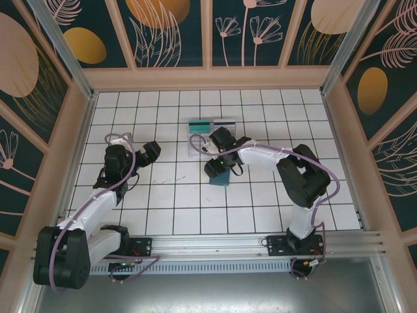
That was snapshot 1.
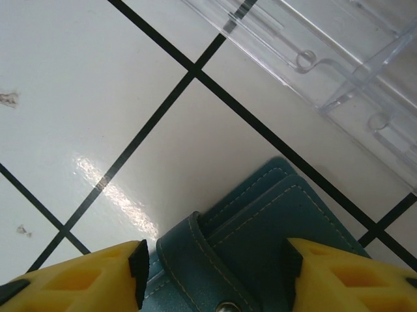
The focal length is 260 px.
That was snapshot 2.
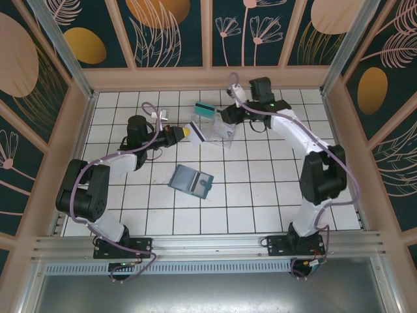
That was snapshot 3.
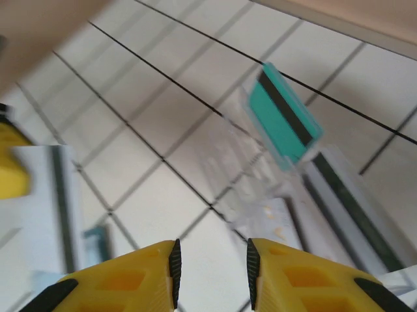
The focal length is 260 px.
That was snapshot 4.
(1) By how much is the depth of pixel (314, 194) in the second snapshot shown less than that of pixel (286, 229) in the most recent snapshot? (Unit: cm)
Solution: 10.5 cm
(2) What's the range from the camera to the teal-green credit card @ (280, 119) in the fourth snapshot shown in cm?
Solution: 21.7 cm
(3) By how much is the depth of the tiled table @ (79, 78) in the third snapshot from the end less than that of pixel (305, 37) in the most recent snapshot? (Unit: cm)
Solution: 25.5 cm
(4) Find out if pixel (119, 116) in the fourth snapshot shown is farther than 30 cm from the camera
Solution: yes
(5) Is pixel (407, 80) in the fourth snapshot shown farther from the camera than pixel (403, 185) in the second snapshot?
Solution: yes
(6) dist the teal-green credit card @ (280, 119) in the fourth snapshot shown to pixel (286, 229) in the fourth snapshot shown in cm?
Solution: 9.0 cm
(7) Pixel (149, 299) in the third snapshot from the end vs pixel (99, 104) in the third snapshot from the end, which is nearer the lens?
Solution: pixel (149, 299) in the third snapshot from the end
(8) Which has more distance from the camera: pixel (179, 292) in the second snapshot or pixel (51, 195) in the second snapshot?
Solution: pixel (51, 195) in the second snapshot
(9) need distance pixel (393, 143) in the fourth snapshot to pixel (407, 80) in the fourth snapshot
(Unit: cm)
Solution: 8.7 cm
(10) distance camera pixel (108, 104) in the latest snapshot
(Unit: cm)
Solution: 43.7 cm
